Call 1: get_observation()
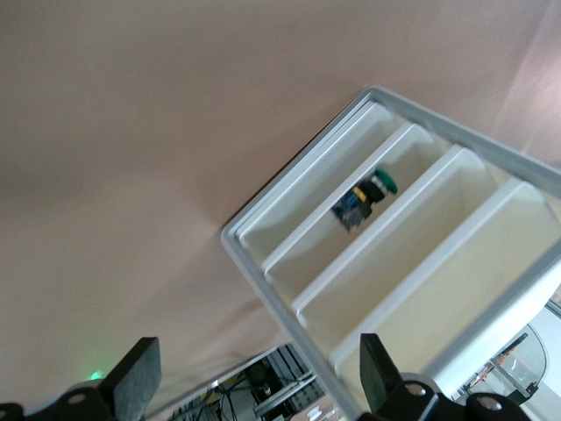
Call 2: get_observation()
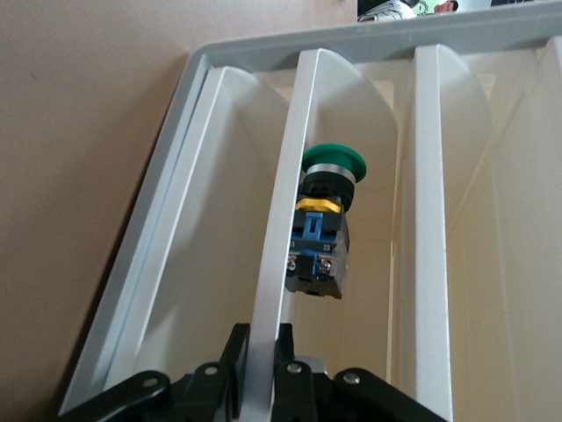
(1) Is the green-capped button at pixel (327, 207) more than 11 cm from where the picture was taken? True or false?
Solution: True.
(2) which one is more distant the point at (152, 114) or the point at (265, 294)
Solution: point at (152, 114)
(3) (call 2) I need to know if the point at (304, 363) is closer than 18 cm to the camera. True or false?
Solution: True.
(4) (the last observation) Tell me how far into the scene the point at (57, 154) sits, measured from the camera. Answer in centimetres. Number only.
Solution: 14.1
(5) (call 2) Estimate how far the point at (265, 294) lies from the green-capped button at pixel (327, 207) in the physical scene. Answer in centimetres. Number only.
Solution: 4.9
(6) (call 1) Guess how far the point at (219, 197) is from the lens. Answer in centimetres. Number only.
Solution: 41.7
